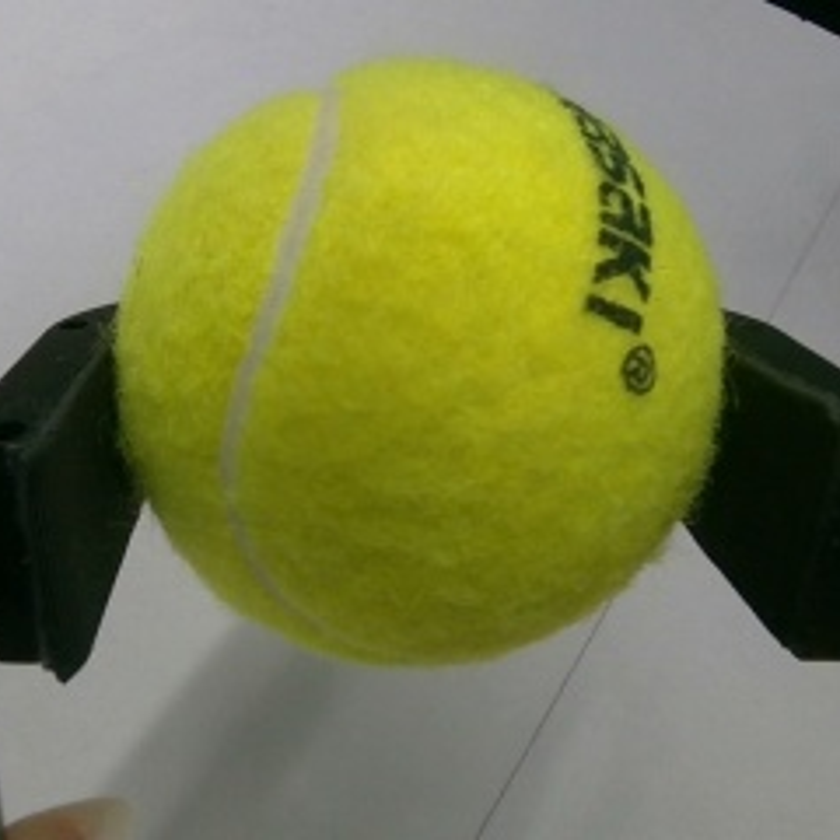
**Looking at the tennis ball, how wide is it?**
6.2cm

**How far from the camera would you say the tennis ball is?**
6.5cm

